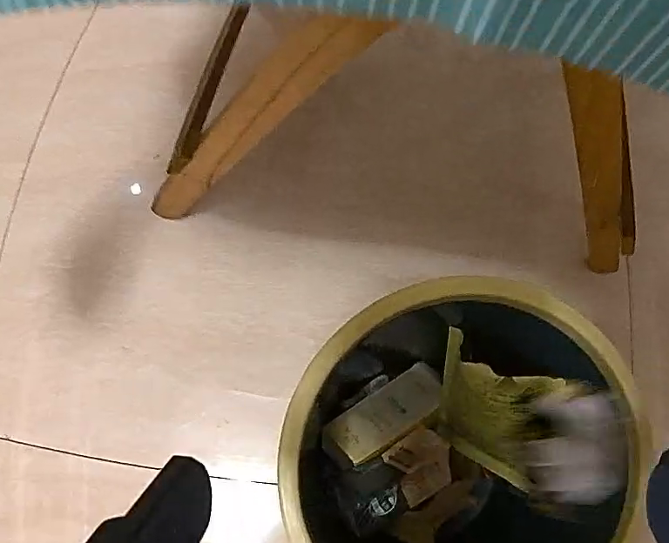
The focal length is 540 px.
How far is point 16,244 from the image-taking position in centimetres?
57.2

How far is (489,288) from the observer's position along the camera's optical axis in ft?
1.060

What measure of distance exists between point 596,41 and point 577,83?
0.239 meters

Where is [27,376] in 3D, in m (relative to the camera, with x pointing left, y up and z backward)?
(0.351, -0.108, -0.526)

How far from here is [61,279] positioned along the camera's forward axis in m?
0.561

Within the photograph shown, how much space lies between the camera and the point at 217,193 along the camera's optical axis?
1.957ft

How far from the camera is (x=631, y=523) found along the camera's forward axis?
0.269 metres

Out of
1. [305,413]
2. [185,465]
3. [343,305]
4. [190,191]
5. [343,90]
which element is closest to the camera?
[185,465]

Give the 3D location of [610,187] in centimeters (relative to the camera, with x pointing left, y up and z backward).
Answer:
(-22.3, 7.3, -39.5)

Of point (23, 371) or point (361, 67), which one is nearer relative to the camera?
point (23, 371)

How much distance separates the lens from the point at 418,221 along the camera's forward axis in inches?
23.45

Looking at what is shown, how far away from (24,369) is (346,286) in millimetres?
379

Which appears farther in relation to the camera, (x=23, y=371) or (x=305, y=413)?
(x=23, y=371)

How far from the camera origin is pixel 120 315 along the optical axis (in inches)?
21.70

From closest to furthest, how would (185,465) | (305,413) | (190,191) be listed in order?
1. (185,465)
2. (305,413)
3. (190,191)

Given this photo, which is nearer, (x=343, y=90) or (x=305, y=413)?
(x=305, y=413)

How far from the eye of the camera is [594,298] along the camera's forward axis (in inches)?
22.68

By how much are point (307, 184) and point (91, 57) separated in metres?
0.379

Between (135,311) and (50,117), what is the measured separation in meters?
0.307

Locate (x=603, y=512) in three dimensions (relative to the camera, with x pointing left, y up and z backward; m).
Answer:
(-0.180, -0.166, -0.307)

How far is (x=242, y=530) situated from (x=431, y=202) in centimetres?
41.1

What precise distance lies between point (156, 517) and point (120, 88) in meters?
0.671

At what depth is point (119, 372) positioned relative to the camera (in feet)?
1.748
